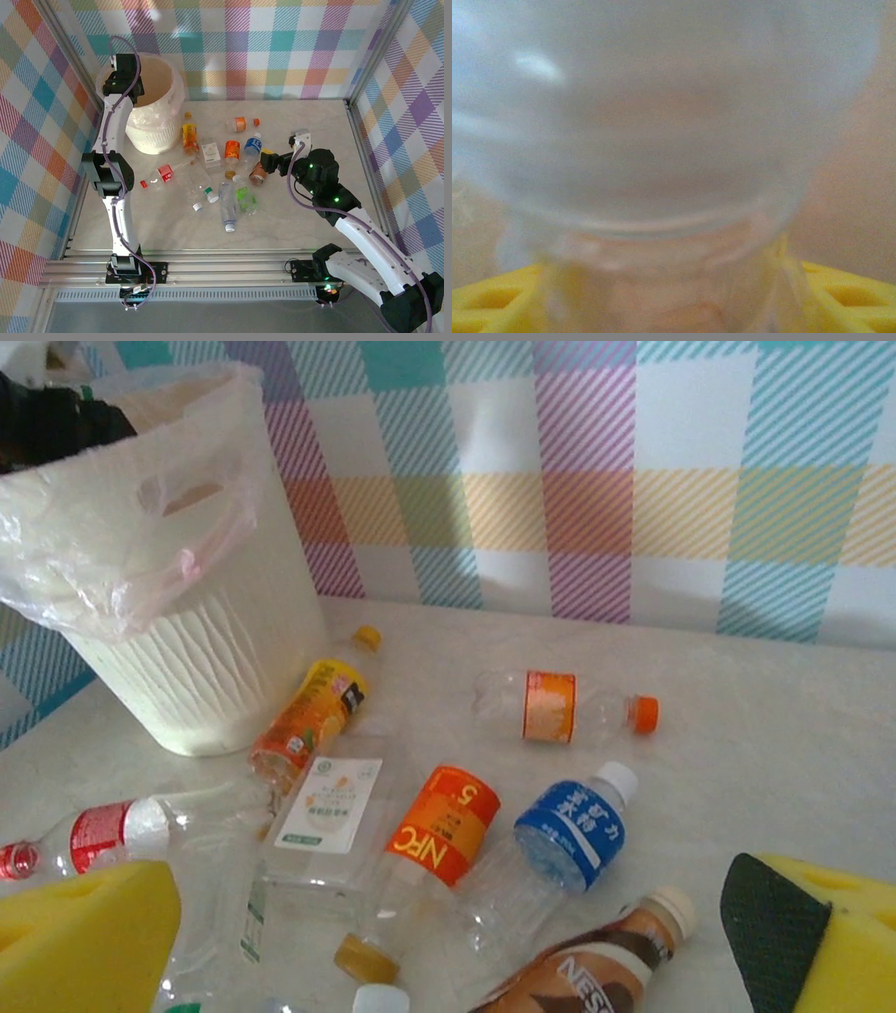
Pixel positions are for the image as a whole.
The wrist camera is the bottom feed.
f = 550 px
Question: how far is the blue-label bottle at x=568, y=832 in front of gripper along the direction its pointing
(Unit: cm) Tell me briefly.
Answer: That'd be 20.2 cm.

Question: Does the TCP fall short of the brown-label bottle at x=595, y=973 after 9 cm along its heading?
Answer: Yes.

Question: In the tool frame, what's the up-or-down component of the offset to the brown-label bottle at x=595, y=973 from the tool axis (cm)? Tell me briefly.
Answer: Offset is 19.4 cm down.

